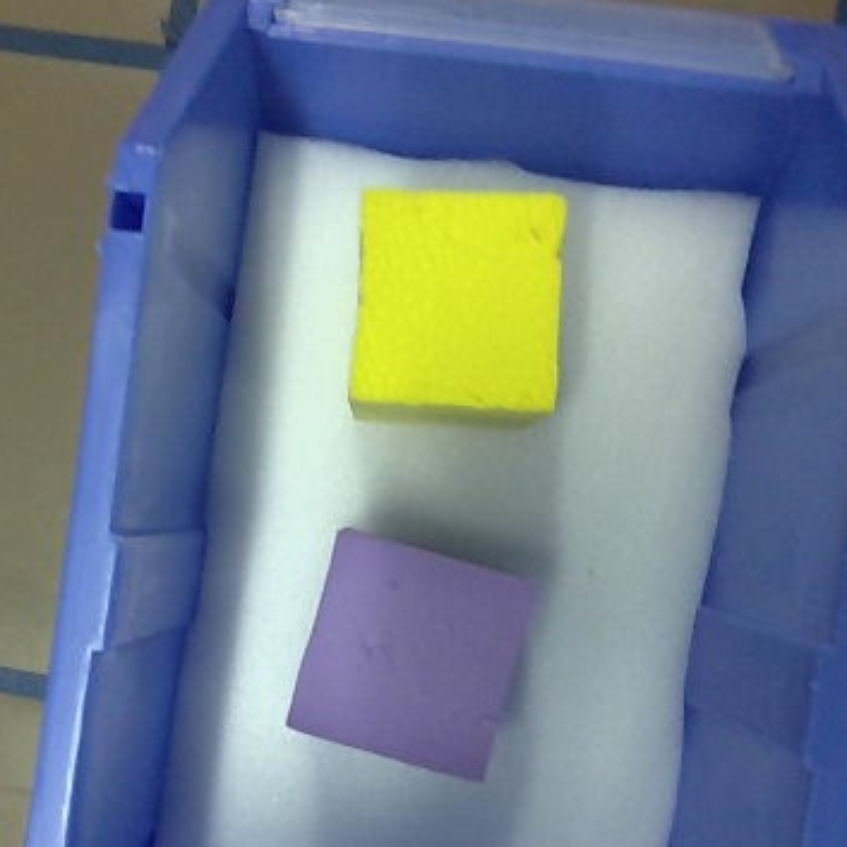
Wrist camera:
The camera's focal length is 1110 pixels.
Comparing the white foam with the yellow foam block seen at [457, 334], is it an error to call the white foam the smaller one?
Yes.
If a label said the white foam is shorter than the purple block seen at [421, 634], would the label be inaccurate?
Yes.
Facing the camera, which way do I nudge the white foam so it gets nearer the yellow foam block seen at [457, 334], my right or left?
Right.
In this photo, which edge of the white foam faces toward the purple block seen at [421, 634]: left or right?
Left.
